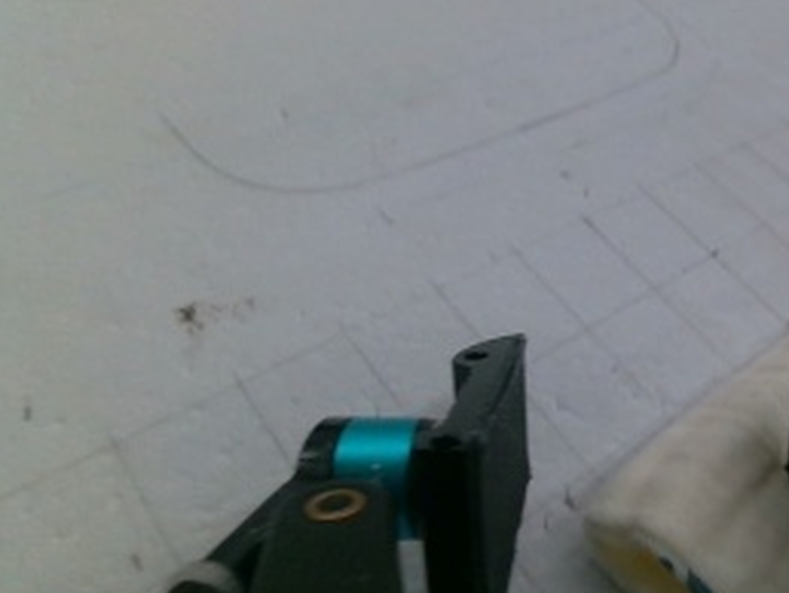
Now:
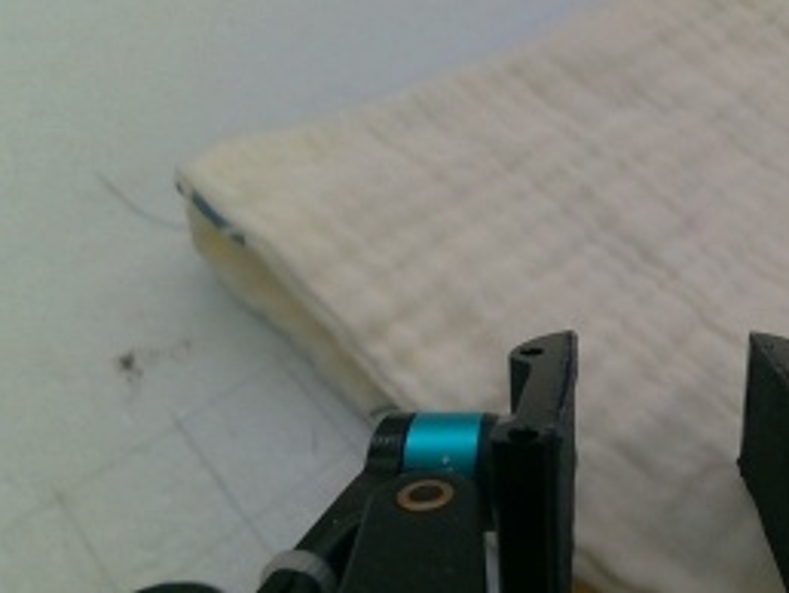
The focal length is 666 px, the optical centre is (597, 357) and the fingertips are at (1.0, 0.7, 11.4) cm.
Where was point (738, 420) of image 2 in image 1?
[788, 425]
